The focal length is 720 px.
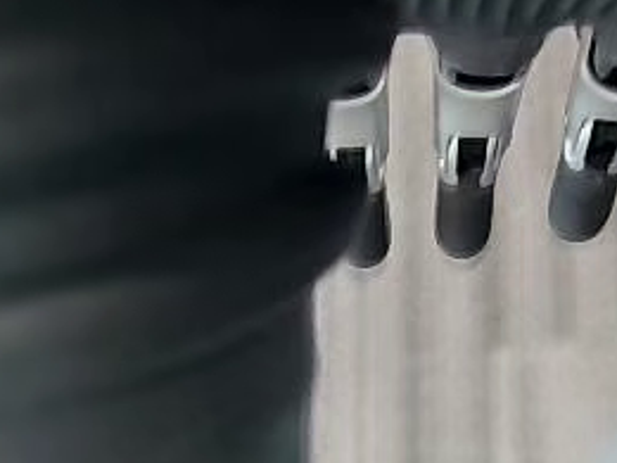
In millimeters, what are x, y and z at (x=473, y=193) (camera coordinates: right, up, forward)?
(40, 9, 173)

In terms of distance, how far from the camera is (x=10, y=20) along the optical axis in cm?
4.8

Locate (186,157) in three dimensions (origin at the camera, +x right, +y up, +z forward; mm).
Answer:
(-9, 5, 55)

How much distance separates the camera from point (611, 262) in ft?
1.872

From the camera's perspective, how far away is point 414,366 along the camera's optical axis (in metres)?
0.687

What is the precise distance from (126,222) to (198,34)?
0.014 metres

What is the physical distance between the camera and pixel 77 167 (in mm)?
51

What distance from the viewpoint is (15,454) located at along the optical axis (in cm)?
5.6

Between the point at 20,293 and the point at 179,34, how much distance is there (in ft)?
0.068

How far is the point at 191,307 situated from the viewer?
57mm

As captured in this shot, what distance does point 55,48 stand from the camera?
0.160ft

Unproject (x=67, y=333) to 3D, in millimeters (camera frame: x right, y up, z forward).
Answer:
(-17, -8, 54)

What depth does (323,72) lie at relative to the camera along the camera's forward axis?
5.9cm

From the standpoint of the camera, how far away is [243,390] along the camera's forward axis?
0.063m

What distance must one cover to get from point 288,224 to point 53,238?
0.018 metres
